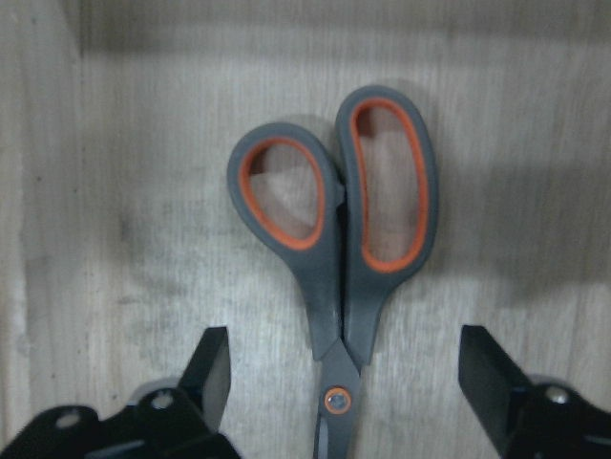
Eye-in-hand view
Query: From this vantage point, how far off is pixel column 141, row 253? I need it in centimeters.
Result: From the viewpoint of this photo, pixel column 141, row 253 is 17.2cm away.
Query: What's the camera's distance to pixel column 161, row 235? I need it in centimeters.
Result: Pixel column 161, row 235 lies at roughly 17.1cm from the camera.
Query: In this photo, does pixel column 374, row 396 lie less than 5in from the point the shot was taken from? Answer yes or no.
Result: no
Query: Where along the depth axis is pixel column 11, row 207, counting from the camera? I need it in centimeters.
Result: The distance between the lens and pixel column 11, row 207 is 12.9cm.
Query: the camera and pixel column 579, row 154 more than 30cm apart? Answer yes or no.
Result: no
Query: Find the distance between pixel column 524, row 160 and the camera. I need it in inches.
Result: The estimated depth of pixel column 524, row 160 from the camera is 6.7in.
